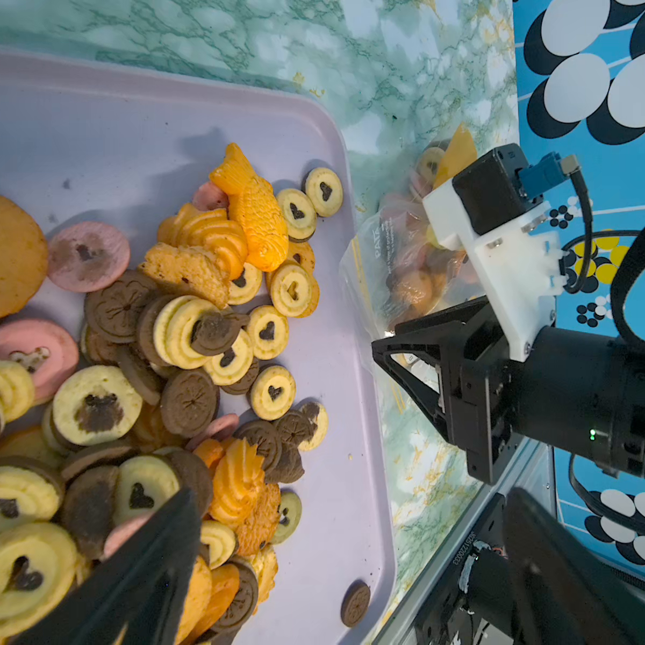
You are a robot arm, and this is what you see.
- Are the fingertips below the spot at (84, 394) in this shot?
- yes
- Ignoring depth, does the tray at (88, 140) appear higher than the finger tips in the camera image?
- yes
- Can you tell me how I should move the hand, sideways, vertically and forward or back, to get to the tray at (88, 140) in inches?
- left by 4 inches; up by 3 inches; forward by 4 inches
